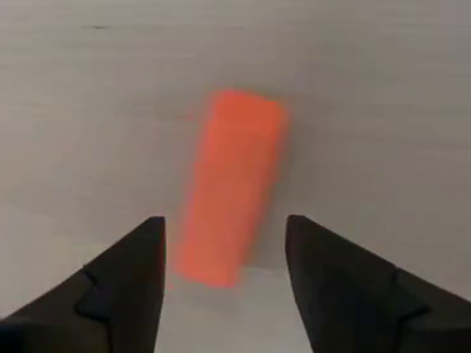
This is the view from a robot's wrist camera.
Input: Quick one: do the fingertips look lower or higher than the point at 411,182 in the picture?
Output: The fingertips are lower in the picture.
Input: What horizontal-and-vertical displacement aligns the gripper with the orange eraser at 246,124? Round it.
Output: It needs 0 inches right and 1 inch up.
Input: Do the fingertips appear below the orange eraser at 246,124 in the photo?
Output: Yes.
